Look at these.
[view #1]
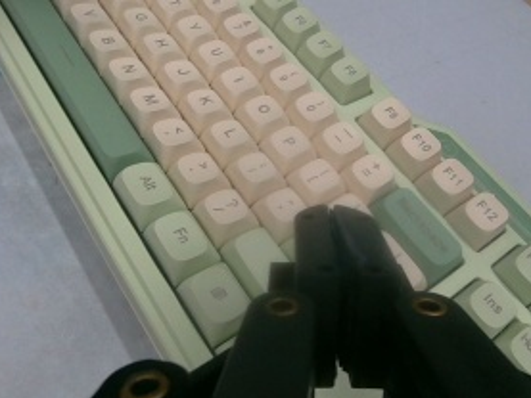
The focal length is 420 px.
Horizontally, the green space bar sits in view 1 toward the left.
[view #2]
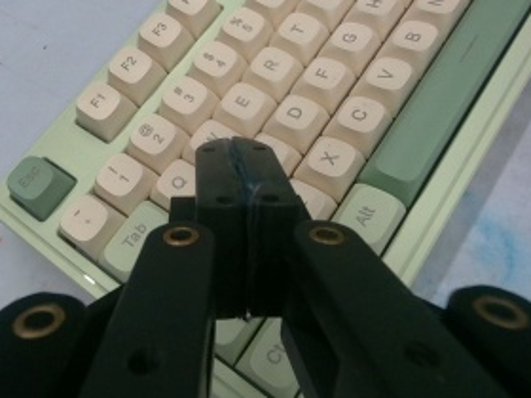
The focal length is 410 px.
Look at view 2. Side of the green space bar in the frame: right.
